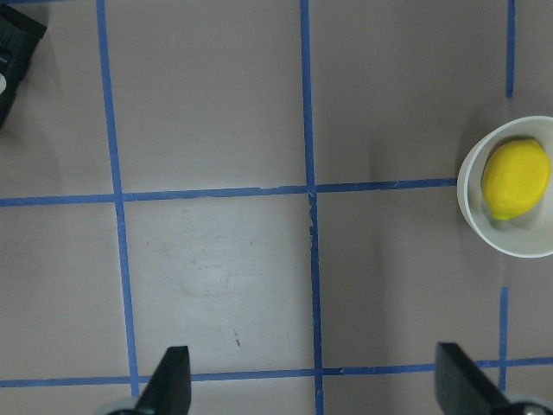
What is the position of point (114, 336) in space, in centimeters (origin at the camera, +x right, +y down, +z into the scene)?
(-21.1, 16.4, 51.6)

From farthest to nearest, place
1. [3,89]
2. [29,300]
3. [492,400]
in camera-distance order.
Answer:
[29,300] > [3,89] > [492,400]

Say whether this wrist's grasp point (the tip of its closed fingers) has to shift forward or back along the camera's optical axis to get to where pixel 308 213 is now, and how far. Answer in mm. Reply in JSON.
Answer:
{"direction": "forward", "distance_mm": 336}

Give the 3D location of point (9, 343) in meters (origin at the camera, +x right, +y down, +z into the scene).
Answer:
(-0.349, 0.174, 0.517)

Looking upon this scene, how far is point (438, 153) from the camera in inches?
19.23

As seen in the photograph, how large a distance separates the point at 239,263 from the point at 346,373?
20.0 centimetres

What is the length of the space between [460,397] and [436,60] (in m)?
0.442

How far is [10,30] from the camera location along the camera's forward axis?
1.477 ft

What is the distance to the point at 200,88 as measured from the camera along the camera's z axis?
0.479 metres

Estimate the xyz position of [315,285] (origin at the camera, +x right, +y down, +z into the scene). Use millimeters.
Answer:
(47, 97, 508)

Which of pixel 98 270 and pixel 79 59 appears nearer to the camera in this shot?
pixel 79 59

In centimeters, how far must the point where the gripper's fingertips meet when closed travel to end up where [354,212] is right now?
35.0

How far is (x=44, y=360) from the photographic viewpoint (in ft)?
1.704

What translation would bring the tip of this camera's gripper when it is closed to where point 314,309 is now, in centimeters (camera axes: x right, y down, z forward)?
(3.3, 7.0, 35.1)

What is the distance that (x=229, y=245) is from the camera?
1.645ft

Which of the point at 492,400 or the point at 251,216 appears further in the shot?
the point at 251,216

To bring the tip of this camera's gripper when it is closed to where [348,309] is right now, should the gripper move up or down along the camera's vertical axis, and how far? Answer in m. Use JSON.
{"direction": "down", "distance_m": 0.071}

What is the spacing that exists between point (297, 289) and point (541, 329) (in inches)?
12.55

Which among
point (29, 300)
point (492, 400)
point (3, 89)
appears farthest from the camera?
point (29, 300)

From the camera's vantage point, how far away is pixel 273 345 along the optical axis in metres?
0.517

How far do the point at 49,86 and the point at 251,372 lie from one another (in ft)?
1.418

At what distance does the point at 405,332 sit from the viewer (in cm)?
51.4

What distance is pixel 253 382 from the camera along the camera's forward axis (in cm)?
52.3

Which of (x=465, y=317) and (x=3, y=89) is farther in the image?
(x=465, y=317)

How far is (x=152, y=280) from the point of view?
50.7 centimetres

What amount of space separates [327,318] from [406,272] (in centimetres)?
11.6

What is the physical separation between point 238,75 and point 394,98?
0.188m
